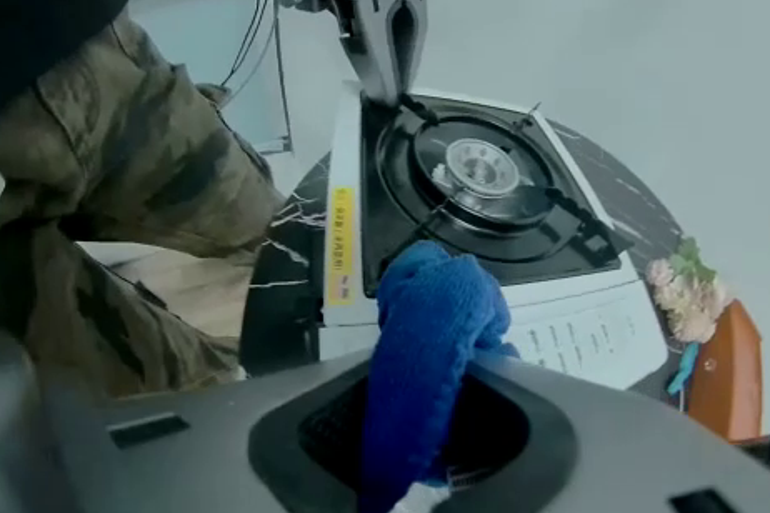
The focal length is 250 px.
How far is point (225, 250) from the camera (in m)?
0.28
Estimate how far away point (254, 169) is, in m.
0.29
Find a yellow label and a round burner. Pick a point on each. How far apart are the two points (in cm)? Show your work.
Yellow label: at (339, 295), depth ≈ 13.0 cm
Round burner: at (482, 167), depth ≈ 22.3 cm
Offset across the image ≈ 13.5 cm
Depth offset = 22.3 - 13.0 = 9.3 cm
Total distance = √(offset across the image² + depth offset²) = √(13.5² + 9.3²) = 16.4 cm
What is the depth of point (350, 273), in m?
0.14
